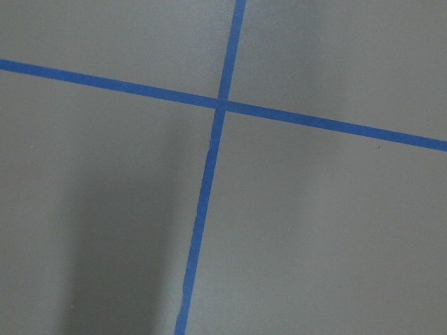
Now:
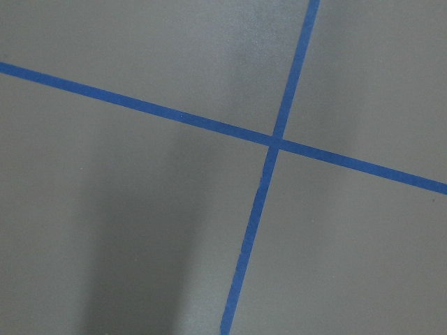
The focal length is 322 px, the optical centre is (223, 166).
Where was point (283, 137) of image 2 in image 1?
[229, 99]
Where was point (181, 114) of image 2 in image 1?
[127, 85]
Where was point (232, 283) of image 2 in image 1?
[191, 243]
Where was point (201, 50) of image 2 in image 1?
[142, 21]
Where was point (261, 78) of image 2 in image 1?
[202, 44]
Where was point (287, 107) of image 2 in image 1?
[230, 70]
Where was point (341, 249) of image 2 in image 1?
[293, 201]
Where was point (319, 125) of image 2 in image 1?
[262, 85]
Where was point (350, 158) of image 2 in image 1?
[294, 113]
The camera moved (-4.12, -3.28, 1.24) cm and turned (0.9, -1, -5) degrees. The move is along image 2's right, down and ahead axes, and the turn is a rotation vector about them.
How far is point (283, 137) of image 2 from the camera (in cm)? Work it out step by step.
In image 1: (229, 99)
Lens distortion: small
Corrected for the turn = (229, 99) rotated by (-0.9, 1, 5) degrees = (240, 105)
Shift in x = 240 - 283 = -43 px
Pixels from centre = 240 - 223 = 17 px
Depth = (focal length * move right - pixels from centre * move ahead) / shift = (322 * (-4.12) - 17 * 1.24) / (-43) = (-1326.64 - 21.08) / (-43) = -1347.72 / (-43) = 31.3 cm
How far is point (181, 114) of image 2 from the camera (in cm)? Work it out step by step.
In image 1: (127, 85)
Lens distortion: small
Corrected for the turn = (127, 85) rotated by (-0.9, 1, 5) degrees = (141, 83)
Shift in x = 141 - 181 = -40 px
Pixels from centre = 141 - 223 = -82 px
Depth = (focal length * move right - pixels from centre * move ahead) / shift = (322 * (-4.12) - (-82) * 1.24) / (-40) = (-1326.64 - (-101.68)) / (-40) = -1224.96 / (-40) = 30.6 cm
